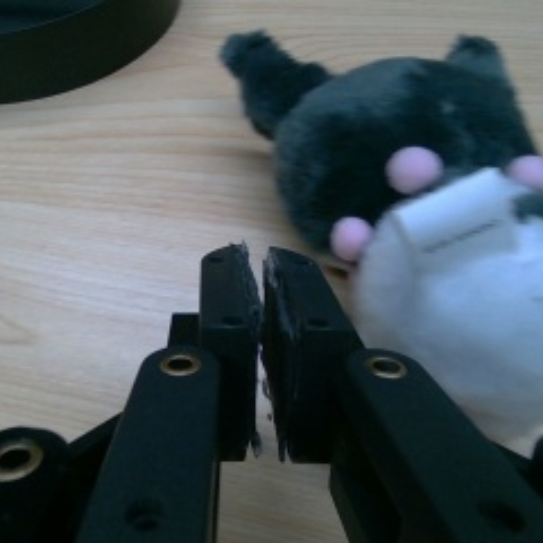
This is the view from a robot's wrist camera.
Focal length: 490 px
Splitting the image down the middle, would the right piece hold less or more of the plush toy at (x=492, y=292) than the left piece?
more

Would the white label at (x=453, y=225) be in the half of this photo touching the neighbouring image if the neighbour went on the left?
no

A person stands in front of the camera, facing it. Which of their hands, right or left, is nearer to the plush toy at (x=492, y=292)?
left

